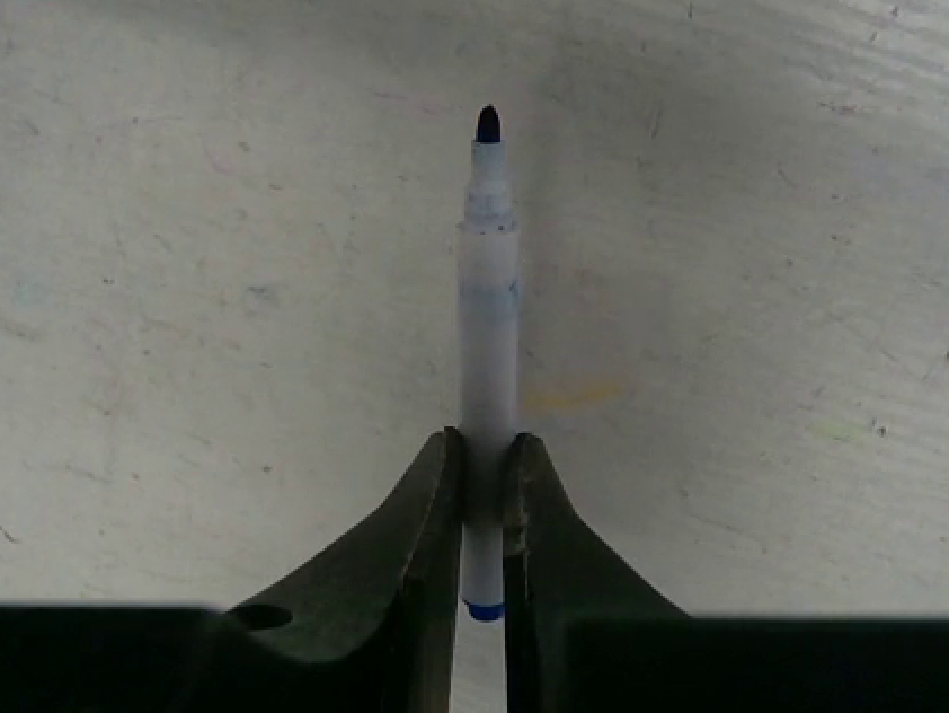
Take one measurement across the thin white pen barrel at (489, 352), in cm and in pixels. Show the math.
Physical size ≈ 7.8 cm
Edge pixels: (489, 145), (489, 612)
Size in the image = 612 - 145 = 467 px
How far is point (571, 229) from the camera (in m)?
0.159
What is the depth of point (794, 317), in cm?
15.6
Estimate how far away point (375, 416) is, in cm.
17.9
